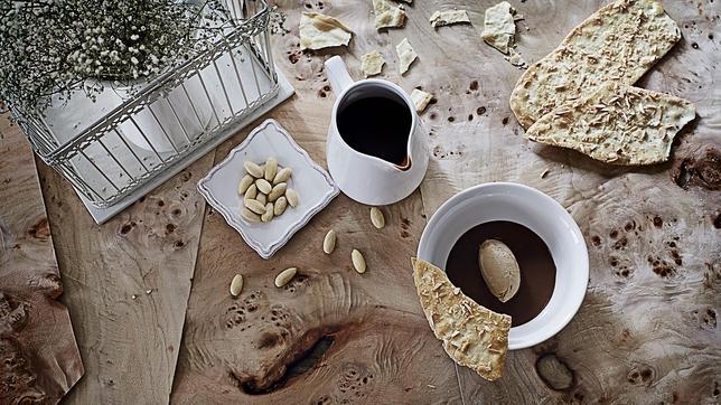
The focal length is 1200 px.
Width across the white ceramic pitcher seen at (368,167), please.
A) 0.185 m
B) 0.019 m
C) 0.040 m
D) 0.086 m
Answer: D)
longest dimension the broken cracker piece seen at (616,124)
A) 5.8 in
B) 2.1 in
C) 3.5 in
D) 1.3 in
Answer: A)
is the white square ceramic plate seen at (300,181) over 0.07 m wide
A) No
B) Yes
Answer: B)
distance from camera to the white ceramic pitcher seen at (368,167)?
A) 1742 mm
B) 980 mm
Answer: B)
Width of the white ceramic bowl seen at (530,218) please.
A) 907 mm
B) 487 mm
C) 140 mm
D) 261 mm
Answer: C)
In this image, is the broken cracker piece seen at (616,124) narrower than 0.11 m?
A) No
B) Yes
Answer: B)
